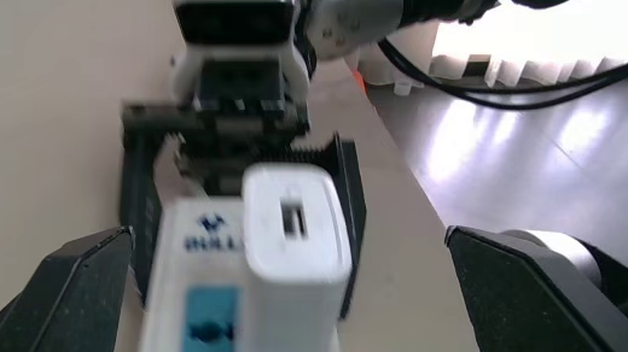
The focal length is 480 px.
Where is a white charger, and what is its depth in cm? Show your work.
Pixel: (296, 239)
Edges: (246, 277), (346, 283)
Size in the image = √((346 − 246)² + (283 − 277)²) = 100 px
True size ≈ 2.4 cm
Distance from the camera = focal length × true size ÷ size in the image = 480 × 2.4 ÷ 100 = 11.5 cm
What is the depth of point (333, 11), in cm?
27.0
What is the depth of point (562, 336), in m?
0.07
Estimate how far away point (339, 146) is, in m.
0.21
